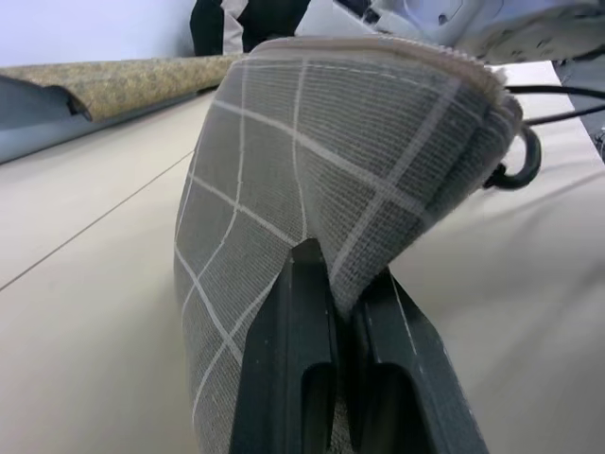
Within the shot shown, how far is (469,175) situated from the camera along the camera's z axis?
0.063 meters

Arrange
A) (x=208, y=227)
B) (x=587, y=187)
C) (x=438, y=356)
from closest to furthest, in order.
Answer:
(x=438, y=356) → (x=208, y=227) → (x=587, y=187)

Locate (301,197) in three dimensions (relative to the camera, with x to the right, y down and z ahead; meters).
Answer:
(0.000, -0.008, 0.098)

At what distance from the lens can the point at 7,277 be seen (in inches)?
9.76

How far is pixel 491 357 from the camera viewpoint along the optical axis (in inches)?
6.01

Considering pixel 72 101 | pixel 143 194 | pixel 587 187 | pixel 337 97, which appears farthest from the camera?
pixel 72 101

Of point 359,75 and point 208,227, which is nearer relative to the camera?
point 359,75

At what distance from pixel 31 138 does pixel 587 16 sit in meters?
0.592

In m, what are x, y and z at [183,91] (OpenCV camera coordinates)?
(-0.200, -0.231, 0.622)

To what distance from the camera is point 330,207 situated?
7.6 centimetres

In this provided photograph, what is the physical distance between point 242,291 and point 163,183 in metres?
0.274

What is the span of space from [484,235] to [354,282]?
0.605 feet

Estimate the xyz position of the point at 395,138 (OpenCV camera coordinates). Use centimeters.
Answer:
(1.7, -1.6, 6.7)

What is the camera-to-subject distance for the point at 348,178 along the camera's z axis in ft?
0.242

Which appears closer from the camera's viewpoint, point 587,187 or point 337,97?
point 337,97

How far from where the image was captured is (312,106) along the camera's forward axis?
98 millimetres

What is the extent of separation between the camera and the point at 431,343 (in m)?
0.061

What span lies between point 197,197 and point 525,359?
15.7 centimetres

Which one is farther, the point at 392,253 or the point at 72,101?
the point at 72,101

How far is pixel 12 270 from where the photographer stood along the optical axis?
0.837 ft

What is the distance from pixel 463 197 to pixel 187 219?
14.0 centimetres

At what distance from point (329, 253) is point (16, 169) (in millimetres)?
538

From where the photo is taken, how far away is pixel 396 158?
66 millimetres
